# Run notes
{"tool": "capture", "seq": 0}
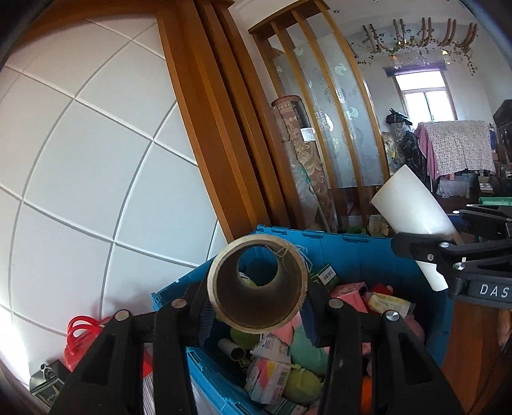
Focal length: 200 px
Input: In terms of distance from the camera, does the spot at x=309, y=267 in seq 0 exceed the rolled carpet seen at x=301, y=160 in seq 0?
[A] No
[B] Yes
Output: A
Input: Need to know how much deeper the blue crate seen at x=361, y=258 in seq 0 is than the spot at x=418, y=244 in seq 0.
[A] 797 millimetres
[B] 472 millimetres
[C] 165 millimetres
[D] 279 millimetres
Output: D
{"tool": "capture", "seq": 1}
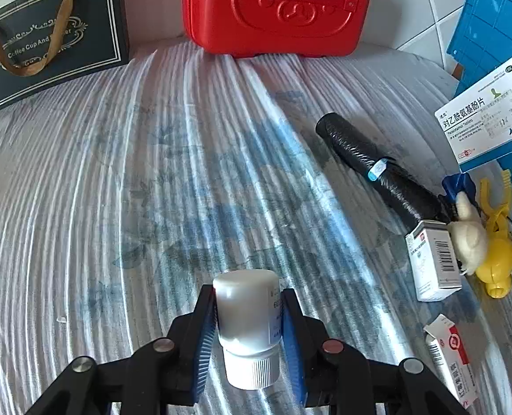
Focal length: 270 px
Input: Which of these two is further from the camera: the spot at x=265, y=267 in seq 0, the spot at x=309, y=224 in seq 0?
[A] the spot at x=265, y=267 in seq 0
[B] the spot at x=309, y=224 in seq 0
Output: B
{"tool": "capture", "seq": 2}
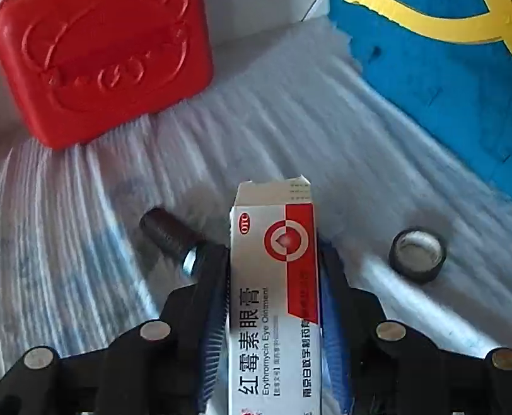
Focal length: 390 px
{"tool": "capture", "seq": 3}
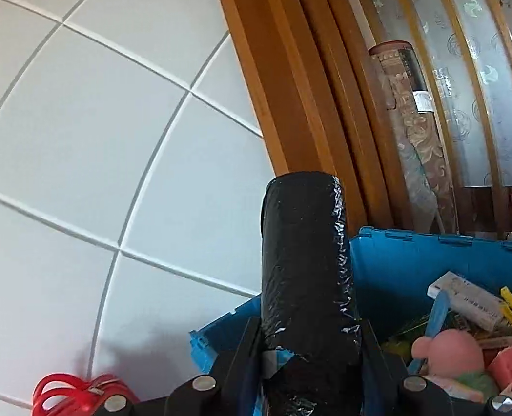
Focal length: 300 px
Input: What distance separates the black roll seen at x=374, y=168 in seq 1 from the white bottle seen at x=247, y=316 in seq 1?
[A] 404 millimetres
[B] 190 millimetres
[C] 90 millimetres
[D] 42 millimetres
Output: B
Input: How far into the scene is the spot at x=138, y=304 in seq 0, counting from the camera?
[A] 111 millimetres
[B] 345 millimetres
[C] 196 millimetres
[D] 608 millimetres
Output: D
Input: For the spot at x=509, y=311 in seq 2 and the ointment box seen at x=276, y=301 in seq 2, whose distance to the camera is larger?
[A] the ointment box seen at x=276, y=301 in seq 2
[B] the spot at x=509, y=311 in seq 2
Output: B
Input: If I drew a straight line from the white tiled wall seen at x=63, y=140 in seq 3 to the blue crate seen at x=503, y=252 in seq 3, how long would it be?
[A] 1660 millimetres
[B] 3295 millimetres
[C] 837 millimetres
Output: C
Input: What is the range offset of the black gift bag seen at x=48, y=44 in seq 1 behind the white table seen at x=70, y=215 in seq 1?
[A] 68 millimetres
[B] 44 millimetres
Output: A
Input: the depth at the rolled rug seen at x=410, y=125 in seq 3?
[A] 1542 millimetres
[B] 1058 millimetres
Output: B
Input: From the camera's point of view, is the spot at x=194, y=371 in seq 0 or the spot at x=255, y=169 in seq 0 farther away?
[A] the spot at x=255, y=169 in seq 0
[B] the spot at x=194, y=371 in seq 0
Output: A
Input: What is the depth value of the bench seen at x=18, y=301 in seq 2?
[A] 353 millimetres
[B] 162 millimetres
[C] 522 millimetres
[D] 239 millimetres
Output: A
